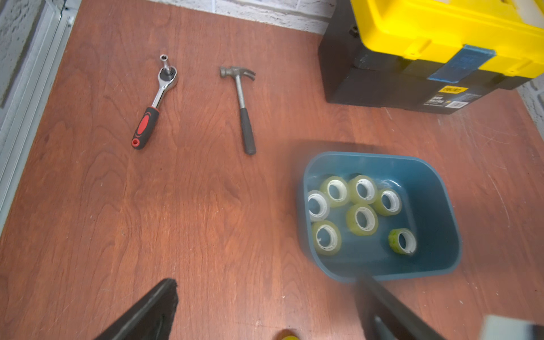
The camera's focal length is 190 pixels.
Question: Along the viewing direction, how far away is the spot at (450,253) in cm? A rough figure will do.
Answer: 28 centimetres

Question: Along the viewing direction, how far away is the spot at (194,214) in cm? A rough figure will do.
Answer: 28 centimetres

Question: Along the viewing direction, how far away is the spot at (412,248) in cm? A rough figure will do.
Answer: 32 centimetres

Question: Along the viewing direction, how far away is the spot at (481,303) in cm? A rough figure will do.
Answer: 34 centimetres

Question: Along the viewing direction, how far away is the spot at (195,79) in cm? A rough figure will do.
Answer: 35 centimetres

